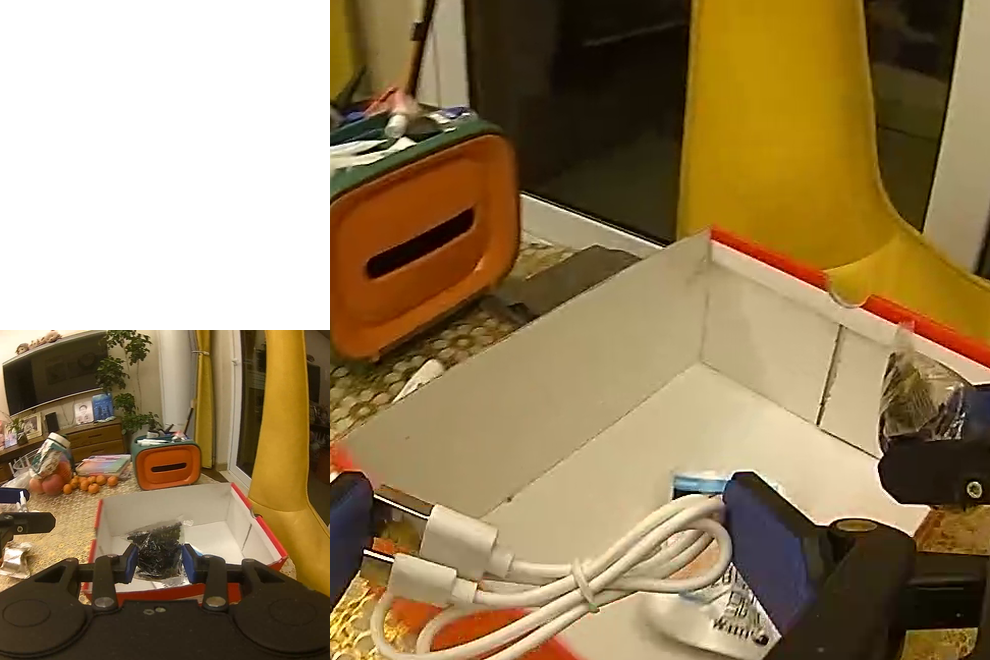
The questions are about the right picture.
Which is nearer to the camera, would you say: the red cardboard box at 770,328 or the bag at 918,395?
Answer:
Should be the bag.
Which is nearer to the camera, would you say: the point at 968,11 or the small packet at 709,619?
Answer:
Should be the small packet at 709,619.
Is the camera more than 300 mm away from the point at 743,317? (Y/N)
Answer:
Y
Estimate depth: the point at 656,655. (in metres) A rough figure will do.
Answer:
0.35 m.
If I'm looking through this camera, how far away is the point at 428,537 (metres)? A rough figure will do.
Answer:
The point at 428,537 sits about 0.13 m away.
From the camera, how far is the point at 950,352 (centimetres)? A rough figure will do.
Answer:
40 cm, roughly.
